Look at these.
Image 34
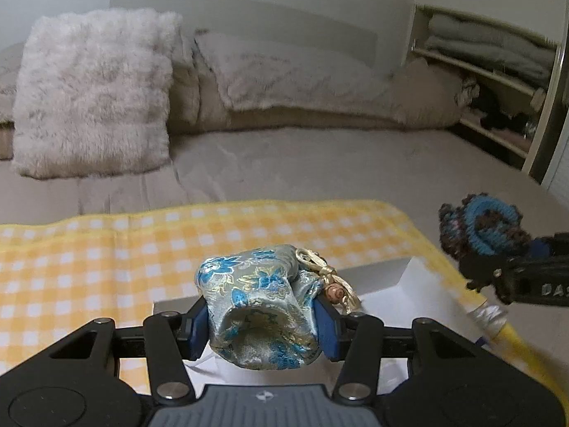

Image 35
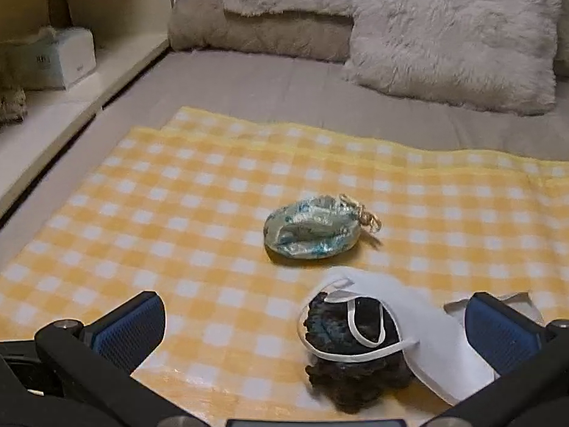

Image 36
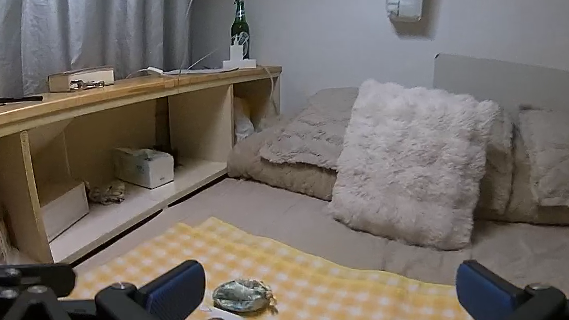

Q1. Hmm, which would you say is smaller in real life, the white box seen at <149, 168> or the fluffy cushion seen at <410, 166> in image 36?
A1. white box

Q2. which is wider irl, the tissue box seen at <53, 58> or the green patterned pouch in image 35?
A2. tissue box

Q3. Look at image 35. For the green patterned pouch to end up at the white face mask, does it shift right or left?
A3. right

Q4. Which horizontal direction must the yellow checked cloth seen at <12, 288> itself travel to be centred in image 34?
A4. right

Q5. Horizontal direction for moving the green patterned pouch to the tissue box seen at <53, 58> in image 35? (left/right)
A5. left

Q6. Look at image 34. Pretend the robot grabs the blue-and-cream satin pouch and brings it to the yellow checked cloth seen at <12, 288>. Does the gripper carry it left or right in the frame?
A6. left

